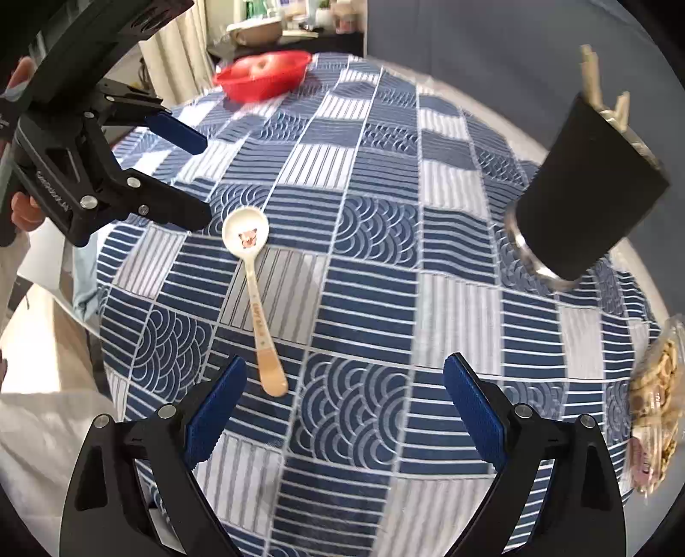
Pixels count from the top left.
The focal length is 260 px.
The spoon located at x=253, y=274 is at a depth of 20 centimeters.
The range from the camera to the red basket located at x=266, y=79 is 30 centimeters.
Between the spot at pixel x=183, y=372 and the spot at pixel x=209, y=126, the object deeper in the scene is the spot at pixel x=209, y=126.
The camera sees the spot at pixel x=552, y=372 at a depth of 16 centimeters.
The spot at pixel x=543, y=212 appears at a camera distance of 17 centimeters.
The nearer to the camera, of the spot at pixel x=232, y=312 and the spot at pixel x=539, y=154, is the spot at pixel x=232, y=312.
